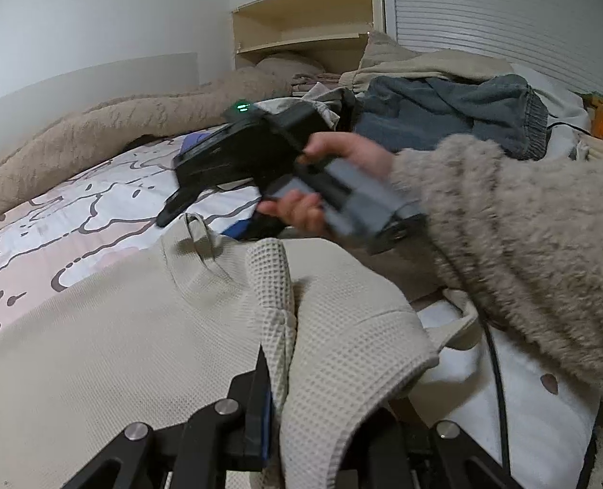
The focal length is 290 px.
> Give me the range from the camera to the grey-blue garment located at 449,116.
It's roughly 54 cm from the lens.
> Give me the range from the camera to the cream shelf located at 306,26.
It's roughly 124 cm from the lens.
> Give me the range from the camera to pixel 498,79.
It's roughly 40 cm from the lens.
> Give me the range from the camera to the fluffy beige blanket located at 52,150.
It's roughly 61 cm from the lens.
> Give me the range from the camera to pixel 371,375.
It's roughly 7 cm from the lens.
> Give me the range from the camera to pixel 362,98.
It's roughly 63 cm from the lens.
